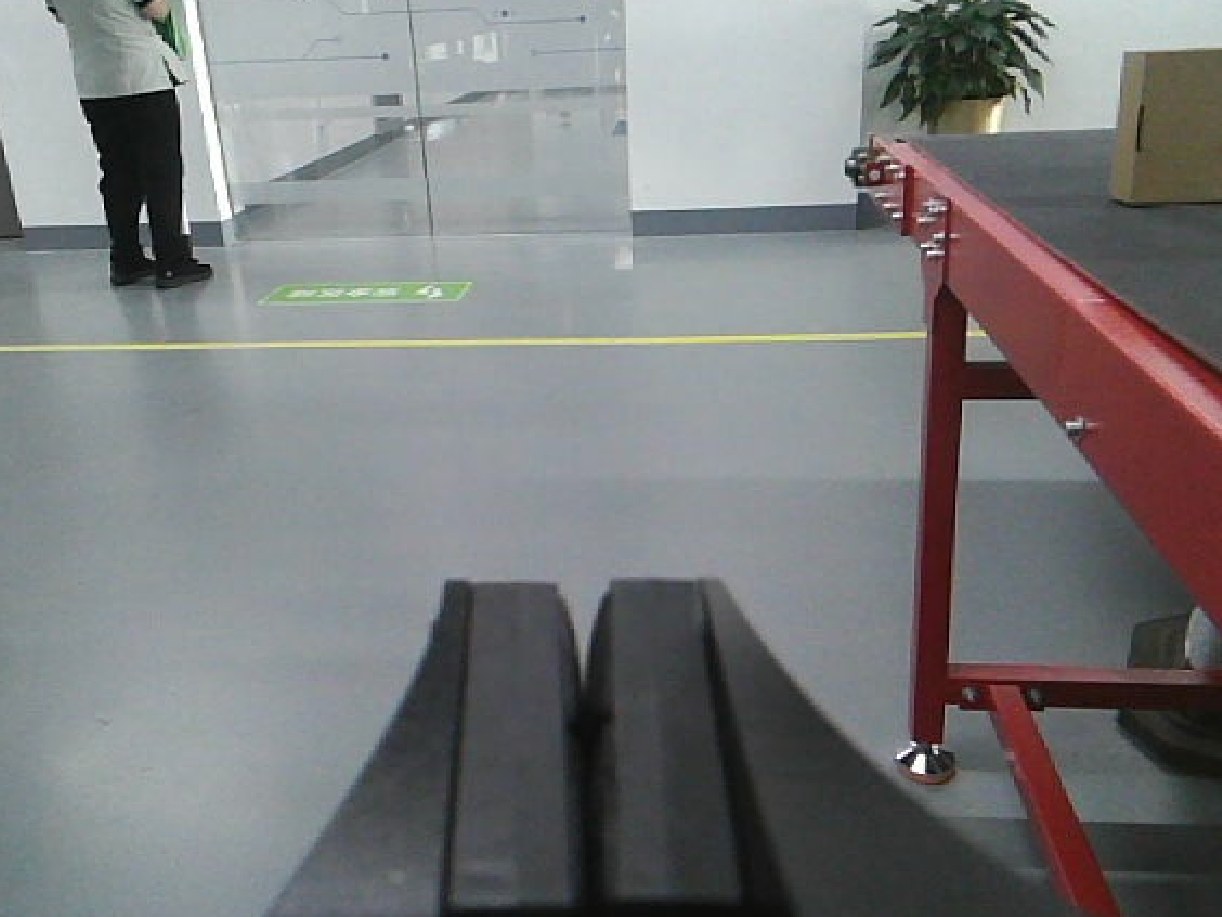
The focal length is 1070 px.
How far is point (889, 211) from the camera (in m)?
1.548
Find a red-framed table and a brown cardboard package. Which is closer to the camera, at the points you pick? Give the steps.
Red-framed table: at (1017, 287), depth ≈ 96.2 cm
Brown cardboard package: at (1197, 122), depth ≈ 110.8 cm
Compare the depths: 96.2 < 110.8
Answer: red-framed table
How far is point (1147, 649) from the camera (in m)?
1.579
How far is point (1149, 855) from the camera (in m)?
1.263
